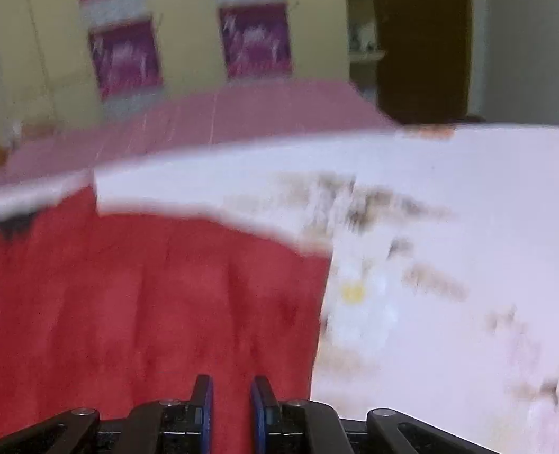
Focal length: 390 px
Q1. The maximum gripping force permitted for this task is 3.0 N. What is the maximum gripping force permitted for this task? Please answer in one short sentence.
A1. The maximum permitted gripping force is 3.0 N.

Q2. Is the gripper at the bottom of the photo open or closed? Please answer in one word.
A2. Open

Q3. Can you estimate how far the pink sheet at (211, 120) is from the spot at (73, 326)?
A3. 1227 millimeters

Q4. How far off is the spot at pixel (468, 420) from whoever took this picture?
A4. 164 millimeters

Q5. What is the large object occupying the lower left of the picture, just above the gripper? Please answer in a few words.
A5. A piece of red cloth

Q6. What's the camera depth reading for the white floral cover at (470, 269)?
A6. 260 millimeters

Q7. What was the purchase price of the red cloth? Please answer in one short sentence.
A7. The price of the red cloth cannot be determined from the photo.

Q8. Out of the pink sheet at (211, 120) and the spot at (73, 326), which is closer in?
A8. the spot at (73, 326)

